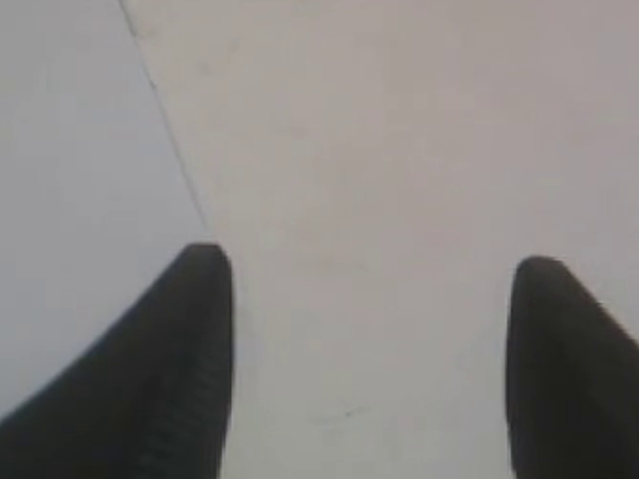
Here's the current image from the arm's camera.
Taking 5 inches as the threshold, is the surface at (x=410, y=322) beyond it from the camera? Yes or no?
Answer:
Yes
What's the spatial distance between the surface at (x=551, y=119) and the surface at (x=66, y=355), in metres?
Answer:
0.150
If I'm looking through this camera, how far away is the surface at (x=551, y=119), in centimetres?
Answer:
26.3
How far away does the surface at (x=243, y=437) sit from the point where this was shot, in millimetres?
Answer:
266
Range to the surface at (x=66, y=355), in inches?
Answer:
10.7
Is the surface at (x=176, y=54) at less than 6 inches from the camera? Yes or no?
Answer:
No
